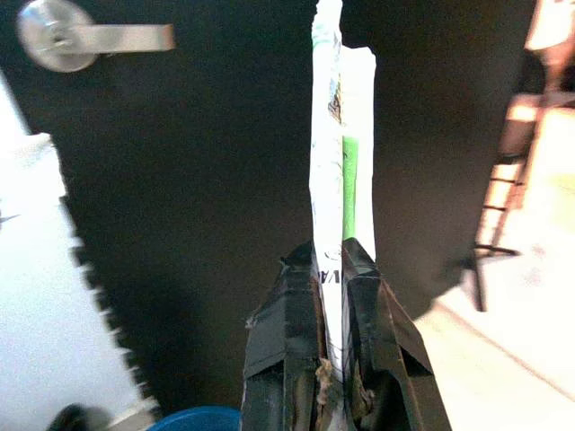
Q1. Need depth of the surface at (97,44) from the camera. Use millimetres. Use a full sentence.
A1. The z-distance from the camera to the surface at (97,44) is 362 millimetres.

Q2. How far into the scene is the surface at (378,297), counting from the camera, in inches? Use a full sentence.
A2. The estimated depth of the surface at (378,297) from the camera is 2.9 inches.

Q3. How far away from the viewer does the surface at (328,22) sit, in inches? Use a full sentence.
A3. The surface at (328,22) sits 3.7 inches from the camera.

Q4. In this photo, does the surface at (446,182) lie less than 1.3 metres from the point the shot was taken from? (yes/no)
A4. yes

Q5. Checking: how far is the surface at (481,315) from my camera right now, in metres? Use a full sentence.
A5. The surface at (481,315) appears at a camera distance of 1.043 metres.

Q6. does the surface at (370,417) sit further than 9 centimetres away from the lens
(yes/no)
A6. no

